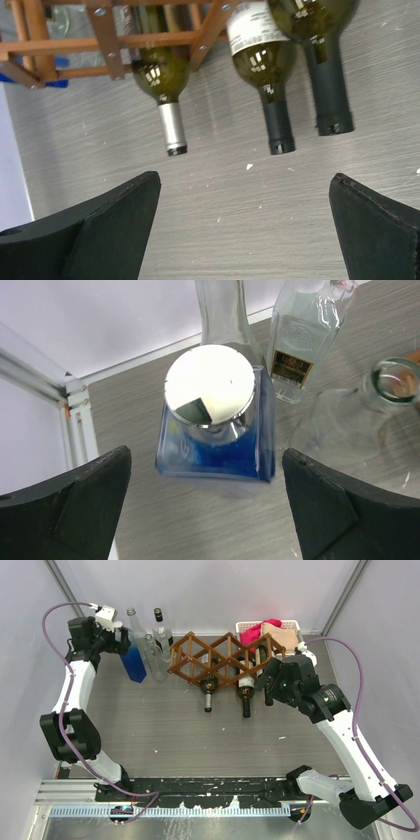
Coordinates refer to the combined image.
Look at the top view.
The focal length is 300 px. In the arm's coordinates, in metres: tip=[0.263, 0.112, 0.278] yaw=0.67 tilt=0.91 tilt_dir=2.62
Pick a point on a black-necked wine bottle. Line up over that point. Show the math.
Black-necked wine bottle: at (320, 37)
Spot straight below the gripper: (331, 147)
Error right in the image: about 0.020 m (as if seen from straight overhead; perspective puts the point's pixel left of the landing spot)
Error up in the image: about 0.094 m
Image right, in the arm's axes = (cos(yaw), sin(yaw)) = (cos(0.67), sin(0.67)) = (0.784, 0.621)
Image up, in the arm's axes = (-sin(yaw), cos(yaw)) = (-0.621, 0.784)
Move = error right * image right + error up * image up = 0.020 * (0.784, 0.621) + 0.094 * (-0.621, 0.784) = (-0.043, 0.086) m
Goal = tip + move = (0.263, 0.112) + (-0.043, 0.086) = (0.220, 0.198) m
Distance to move = sqrt((-0.043)^2 + 0.086^2) = 0.096 m
Lined up already (within 0.02 m)? 0.096 >= 0.02, so no
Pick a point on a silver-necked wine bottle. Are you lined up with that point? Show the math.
Silver-necked wine bottle: at (166, 92)
Spot straight below the gripper: (331, 147)
Error right in the image: about -0.192 m
Error up in the image: about 0.072 m
Image right, in the arm's axes = (cos(yaw), sin(yaw)) = (cos(0.67), sin(0.67)) = (0.784, 0.621)
Image up, in the arm's axes = (-sin(yaw), cos(yaw)) = (-0.621, 0.784)
Move = error right * image right + error up * image up = -0.192 * (0.784, 0.621) + 0.072 * (-0.621, 0.784) = (-0.195, -0.063) m
Goal = tip + move = (0.263, 0.112) + (-0.195, -0.063) = (0.068, 0.049) m
Distance to move = sqrt((-0.195)^2 + (-0.063)^2) = 0.205 m
Lined up (within 0.02 m)? 0.205 >= 0.02, so no
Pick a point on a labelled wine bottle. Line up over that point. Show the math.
Labelled wine bottle: at (266, 59)
Spot straight below the gripper: (331, 147)
Error right in the image: about -0.047 m
Error up in the image: about 0.096 m
Image right, in the arm's axes = (cos(yaw), sin(yaw)) = (cos(0.67), sin(0.67)) = (0.784, 0.621)
Image up, in the arm's axes = (-sin(yaw), cos(yaw)) = (-0.621, 0.784)
Move = error right * image right + error up * image up = -0.047 * (0.784, 0.621) + 0.096 * (-0.621, 0.784) = (-0.096, 0.046) m
Goal = tip + move = (0.263, 0.112) + (-0.096, 0.046) = (0.167, 0.158) m
Distance to move = sqrt((-0.096)^2 + 0.046^2) = 0.106 m
Lined up already (within 0.02 m)? 0.106 >= 0.02, so no
